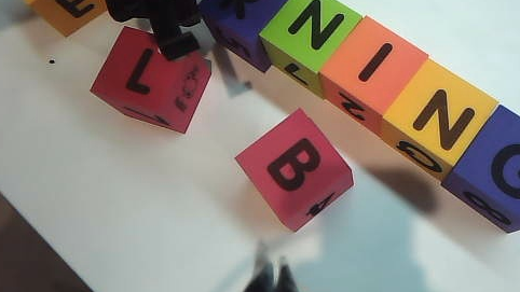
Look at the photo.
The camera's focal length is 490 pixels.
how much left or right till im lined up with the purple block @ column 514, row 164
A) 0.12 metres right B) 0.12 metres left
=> A)
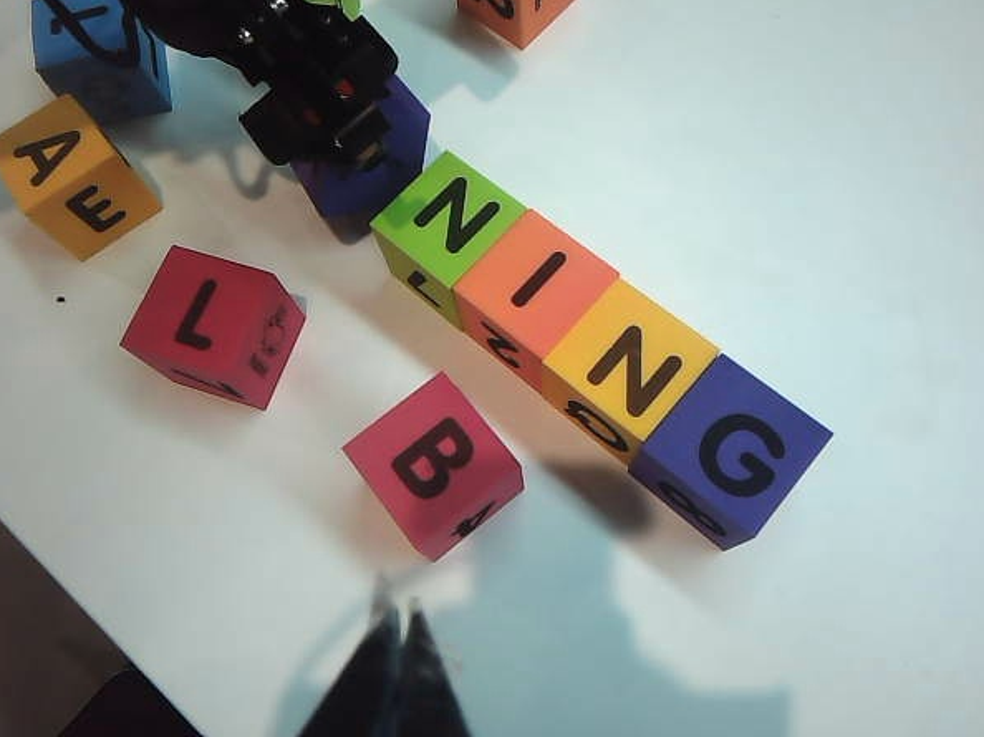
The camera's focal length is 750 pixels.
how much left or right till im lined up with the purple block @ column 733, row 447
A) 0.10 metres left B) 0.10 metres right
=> B)
